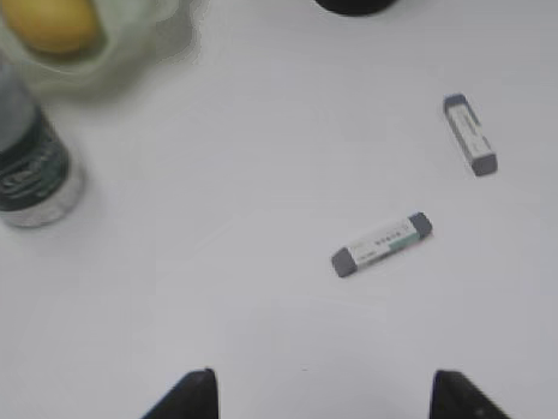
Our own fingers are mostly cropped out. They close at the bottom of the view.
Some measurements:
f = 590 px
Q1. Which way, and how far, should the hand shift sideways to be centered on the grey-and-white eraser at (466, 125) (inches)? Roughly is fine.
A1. Probably 4 in to the right.

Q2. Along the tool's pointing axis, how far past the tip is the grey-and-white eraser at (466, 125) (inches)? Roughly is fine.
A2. It's 12 in.

